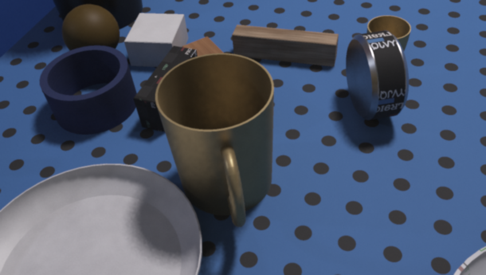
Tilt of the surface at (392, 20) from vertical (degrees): 1°
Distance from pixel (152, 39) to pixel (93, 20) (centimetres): 7 centimetres
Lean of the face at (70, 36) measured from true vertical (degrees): 25°
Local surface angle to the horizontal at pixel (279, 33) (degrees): 0°
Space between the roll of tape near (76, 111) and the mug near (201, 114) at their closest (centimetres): 10 centimetres
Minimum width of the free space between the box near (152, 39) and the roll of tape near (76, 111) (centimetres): 3 centimetres
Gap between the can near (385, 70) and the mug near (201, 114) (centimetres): 10 centimetres
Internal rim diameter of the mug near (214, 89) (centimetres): 9 centimetres
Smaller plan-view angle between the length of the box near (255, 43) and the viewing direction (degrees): 71°
